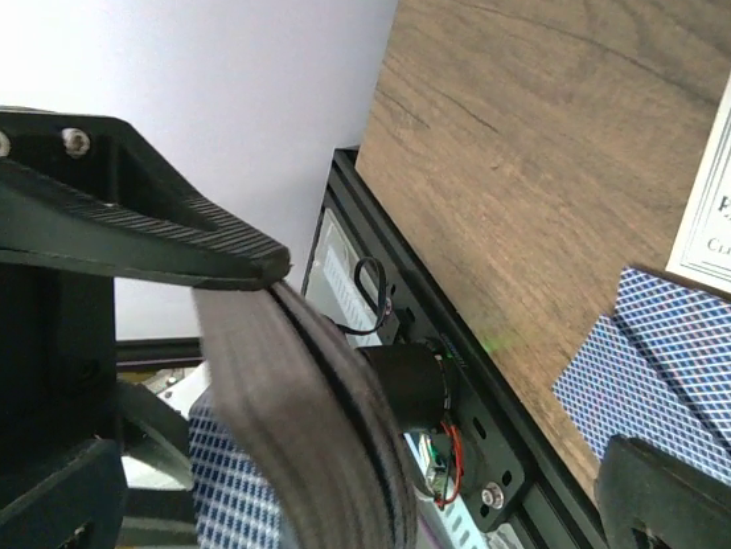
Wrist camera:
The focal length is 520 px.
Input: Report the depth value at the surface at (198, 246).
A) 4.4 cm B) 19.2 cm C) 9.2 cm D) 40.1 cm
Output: C
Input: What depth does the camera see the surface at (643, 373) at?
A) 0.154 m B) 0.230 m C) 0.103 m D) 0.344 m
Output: B
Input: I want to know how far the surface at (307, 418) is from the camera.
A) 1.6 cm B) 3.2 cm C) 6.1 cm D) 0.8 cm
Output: C
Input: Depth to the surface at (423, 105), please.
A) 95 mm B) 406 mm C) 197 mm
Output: B
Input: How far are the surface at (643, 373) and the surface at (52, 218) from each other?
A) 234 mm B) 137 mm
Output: A
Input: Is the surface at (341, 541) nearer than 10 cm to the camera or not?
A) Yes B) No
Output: A
